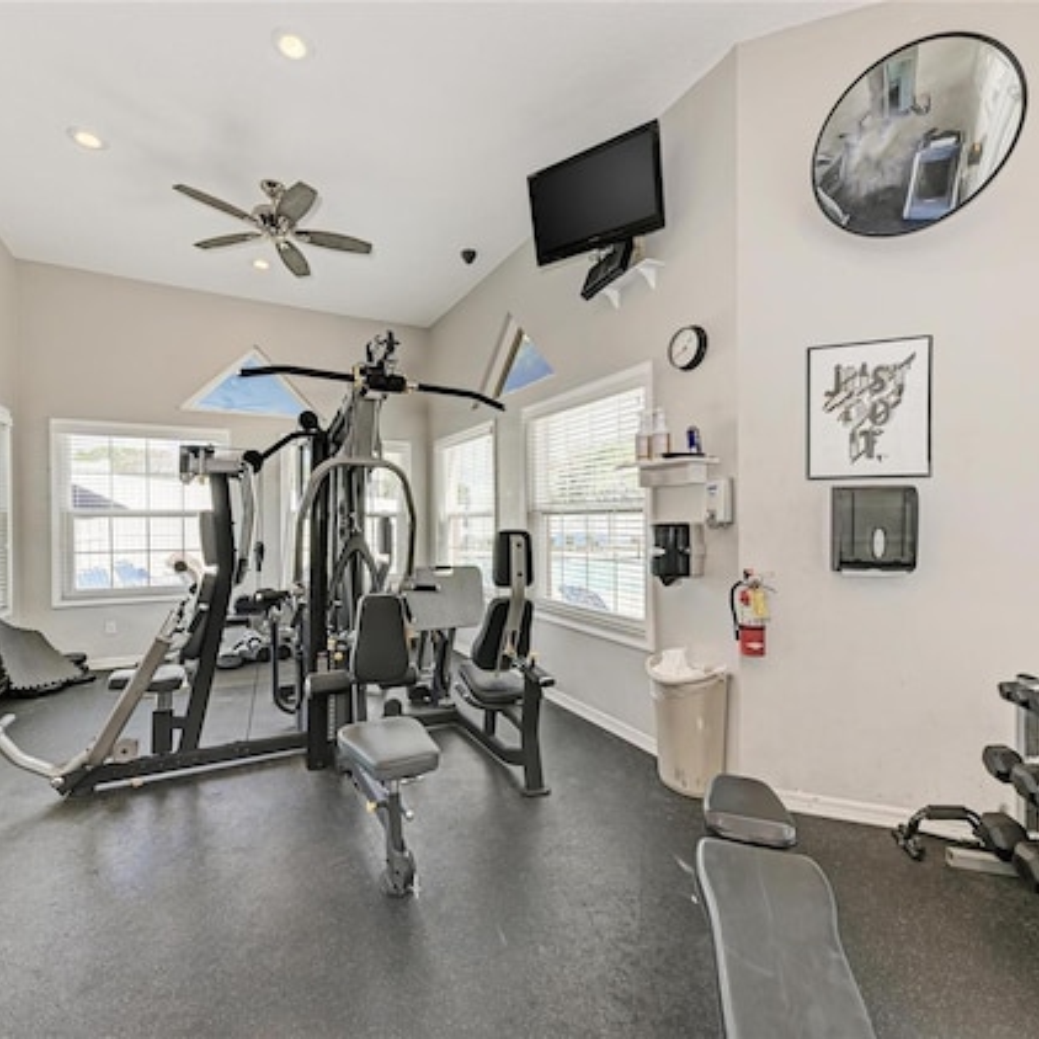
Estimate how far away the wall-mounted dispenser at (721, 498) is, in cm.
275.3
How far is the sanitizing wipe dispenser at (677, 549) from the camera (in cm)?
292.2
